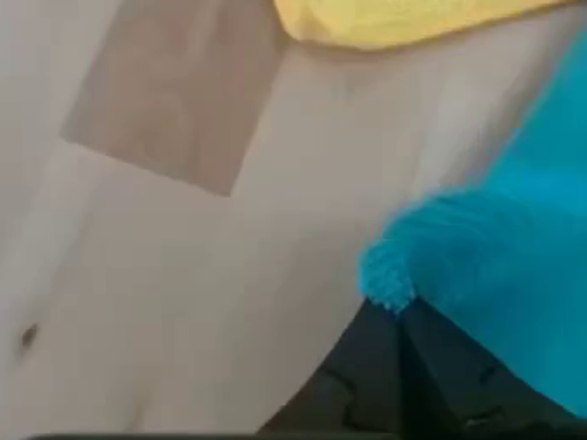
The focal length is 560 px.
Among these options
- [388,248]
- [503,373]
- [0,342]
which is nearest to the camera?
[503,373]

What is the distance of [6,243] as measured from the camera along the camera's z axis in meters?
0.144

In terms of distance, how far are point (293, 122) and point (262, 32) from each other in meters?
0.026

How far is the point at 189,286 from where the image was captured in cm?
14.4

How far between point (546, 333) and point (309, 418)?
105 millimetres

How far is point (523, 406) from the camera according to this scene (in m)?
0.062

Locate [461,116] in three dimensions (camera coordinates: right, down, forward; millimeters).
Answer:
(46, -28, 152)

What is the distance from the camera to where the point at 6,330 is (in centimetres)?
14.1

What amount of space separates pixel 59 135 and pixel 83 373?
0.197ft

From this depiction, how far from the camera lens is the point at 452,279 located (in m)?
0.114

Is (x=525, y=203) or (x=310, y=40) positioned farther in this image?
(x=310, y=40)

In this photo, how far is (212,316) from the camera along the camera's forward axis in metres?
0.143

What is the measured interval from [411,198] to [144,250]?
0.070 metres

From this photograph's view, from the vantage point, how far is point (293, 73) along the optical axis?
0.499ft

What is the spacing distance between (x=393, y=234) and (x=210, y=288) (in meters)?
0.054

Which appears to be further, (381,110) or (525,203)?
(381,110)

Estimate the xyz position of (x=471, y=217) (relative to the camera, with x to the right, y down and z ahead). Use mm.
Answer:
(37, -1, 115)

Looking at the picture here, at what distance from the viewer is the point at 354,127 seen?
0.494 feet

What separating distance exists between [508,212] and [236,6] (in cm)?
9.1

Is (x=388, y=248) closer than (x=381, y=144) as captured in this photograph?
Yes

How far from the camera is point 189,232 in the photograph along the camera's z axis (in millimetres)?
146

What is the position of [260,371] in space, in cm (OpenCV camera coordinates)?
(-0.8, 3.8, 14.1)

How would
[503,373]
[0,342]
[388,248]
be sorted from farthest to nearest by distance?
[0,342]
[388,248]
[503,373]
